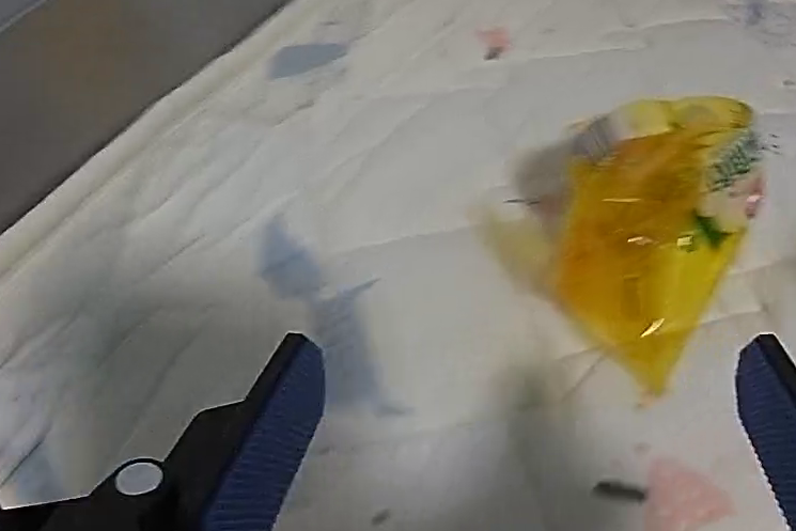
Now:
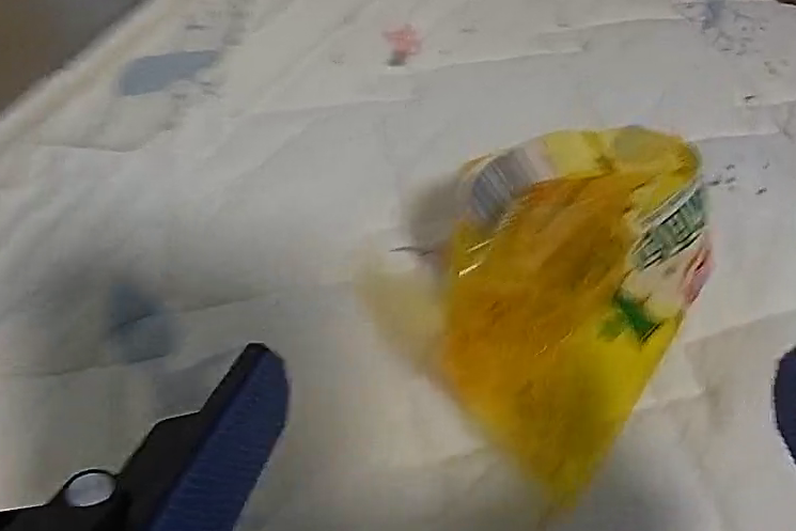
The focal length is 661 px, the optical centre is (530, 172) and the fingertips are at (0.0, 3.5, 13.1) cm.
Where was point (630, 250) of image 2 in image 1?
[704, 176]
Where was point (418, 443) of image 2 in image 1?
[536, 347]
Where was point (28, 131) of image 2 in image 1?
[198, 104]
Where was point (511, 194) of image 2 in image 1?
[604, 150]
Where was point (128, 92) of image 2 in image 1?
[277, 75]
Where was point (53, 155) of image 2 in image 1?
[218, 124]
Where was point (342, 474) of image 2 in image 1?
[469, 377]
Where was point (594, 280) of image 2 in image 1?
[677, 200]
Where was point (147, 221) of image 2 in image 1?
[294, 180]
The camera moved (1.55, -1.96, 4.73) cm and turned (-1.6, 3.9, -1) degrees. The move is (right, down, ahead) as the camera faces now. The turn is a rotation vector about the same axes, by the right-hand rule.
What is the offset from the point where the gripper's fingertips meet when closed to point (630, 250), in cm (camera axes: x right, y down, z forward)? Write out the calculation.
Same point in image 1: (704, 176)
Lens distortion: small
Without the rotation = (704, 176) rotated by (1.6, -3.9, 1) degrees = (657, 160)
Parallax in y = 160 - 250 = -90 px
Pixels from centre = 160 - 172 = -12 px
Depth = (focal length * move down - pixels from centre * move ahead) / parallax = (661 * (-1.96) - (-12) * 4.73) / (-90) = (-1295.56 - (-56.76)) / (-90) = -1238.8 / (-90) = 13.8 cm
Right of the camera = (x - centre x) * depth / focal length = (630 - 530) * 13.8 / 661 = 2.1 cm
Down from the camera = (y - centre y) * depth / focal length = (250 - 172) * 13.8 / 661 = 1.6 cm
Offset = (right, down, depth) - fingertips = (2.1, 1.6, 13.8) - (0.0, 3.5, 13.1) = (2.1, -1.9, 0.7) cm
Would the fingertips close on that exact spot? maybe
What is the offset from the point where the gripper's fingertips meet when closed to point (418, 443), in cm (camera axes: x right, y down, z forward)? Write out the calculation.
Same point in image 1: (536, 347)
Lens distortion: too large to triangulate
Depth: about 15.3 cm
Right of the camera: about -2.8 cm
Down from the camera: about 6.8 cm
Offset = (right, down, depth) - fingertips = (-2.8, 6.8, 15.3) - (0.0, 3.5, 13.1) = (-2.8, 3.3, 2.2) cm
Would the fingertips close on that exact spot? no
